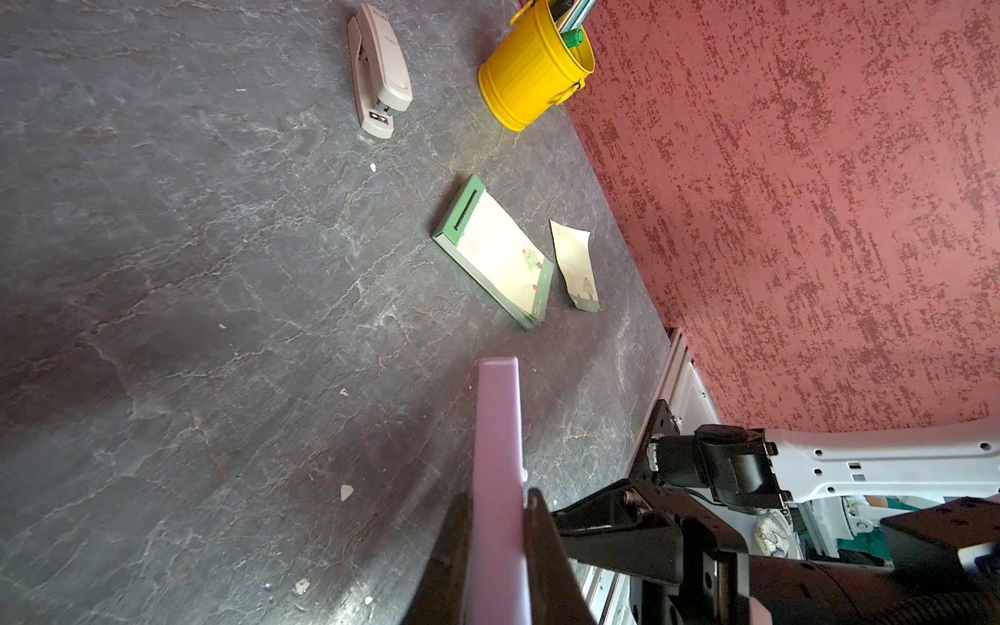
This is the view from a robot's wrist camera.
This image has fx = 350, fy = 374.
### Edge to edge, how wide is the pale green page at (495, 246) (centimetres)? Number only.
10.6

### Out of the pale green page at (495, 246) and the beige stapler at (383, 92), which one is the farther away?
pale green page

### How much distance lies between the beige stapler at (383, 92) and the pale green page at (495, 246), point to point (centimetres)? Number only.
16.2

